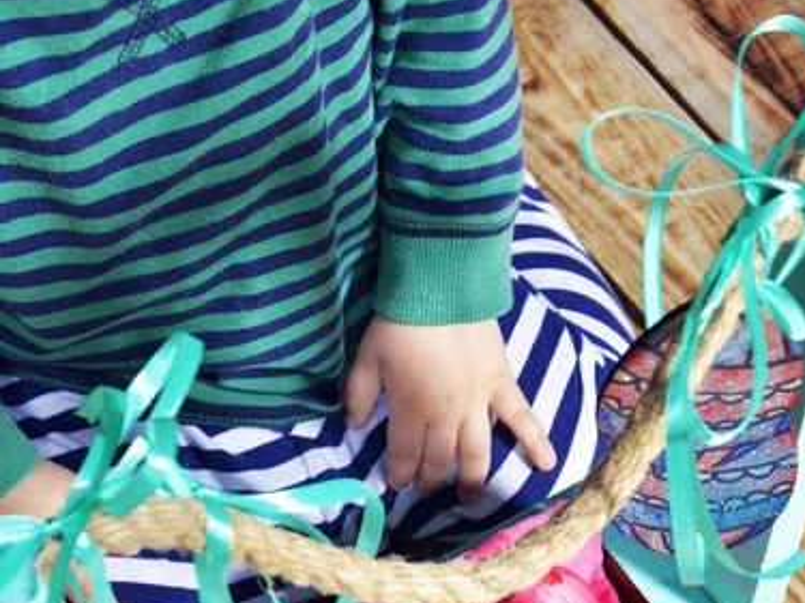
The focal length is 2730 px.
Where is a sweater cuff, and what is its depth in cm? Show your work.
Pixel: (443, 275)
Edge pixels: (378, 277), (509, 275)
Size in pixels = √((509 − 378)² + (277 − 275)²) = 131 px
Actual size ≈ 5.6 cm
Depth = focal length × actual size / size in pixels = 2730 × 5.6 / 131 = 116.7 cm
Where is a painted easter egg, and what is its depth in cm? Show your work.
Pixel: (722, 408)
Edge pixels: (668, 552), (737, 329)
Size in pixels = √((737 − 668)² + (552 − 329)²) = 233 px
Actual size ≈ 8.9 cm
Depth = focal length × actual size / size in pixels = 2730 × 8.9 / 233 = 104.3 cm
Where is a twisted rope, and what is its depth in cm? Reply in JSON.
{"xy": [484, 571], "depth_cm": 95.4}
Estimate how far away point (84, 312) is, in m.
1.114
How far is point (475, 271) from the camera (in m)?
1.163
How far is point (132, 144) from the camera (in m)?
1.064
